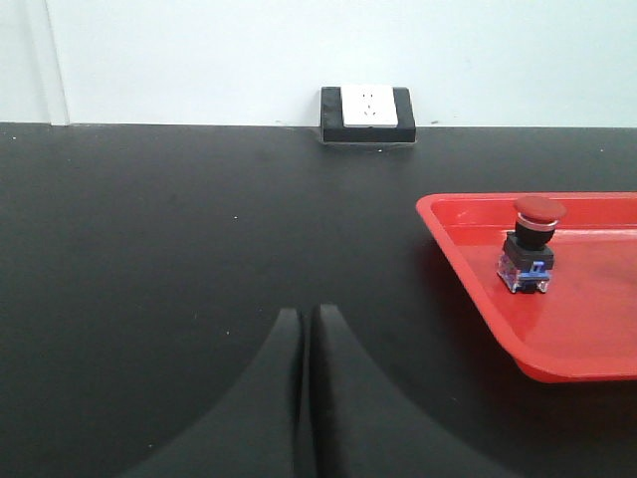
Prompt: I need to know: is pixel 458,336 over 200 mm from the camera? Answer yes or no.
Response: Yes.

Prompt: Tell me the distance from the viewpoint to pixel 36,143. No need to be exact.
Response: 733 mm.

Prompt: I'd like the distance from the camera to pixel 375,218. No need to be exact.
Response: 543 mm.

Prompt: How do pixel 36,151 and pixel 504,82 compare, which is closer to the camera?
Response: Pixel 36,151.

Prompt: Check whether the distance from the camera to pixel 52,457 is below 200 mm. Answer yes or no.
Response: No.

